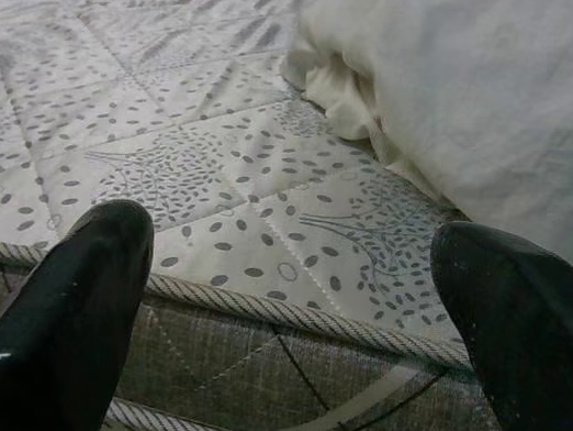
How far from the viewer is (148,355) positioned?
0.681ft

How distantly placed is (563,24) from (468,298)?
17.8 centimetres

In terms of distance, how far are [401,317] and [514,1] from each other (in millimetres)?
162

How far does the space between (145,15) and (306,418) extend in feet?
1.58

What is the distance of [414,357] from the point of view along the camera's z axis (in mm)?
192

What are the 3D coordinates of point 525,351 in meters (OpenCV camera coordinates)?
(0.037, 0.021, 0.070)

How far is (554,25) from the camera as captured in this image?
203 mm

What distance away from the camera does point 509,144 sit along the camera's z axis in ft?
0.68

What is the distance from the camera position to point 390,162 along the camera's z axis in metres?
0.29

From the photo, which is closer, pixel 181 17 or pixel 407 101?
pixel 407 101

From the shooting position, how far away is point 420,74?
0.24 meters

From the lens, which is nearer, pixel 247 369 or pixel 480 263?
pixel 480 263

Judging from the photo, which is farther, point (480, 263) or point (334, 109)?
point (334, 109)

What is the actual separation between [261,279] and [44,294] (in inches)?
6.09

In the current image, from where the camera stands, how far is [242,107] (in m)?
0.35

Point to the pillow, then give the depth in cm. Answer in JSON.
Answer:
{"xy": [485, 85], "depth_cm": 21.7}

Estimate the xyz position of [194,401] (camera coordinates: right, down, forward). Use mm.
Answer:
(-44, 89, 212)

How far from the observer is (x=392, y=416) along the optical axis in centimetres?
19.6
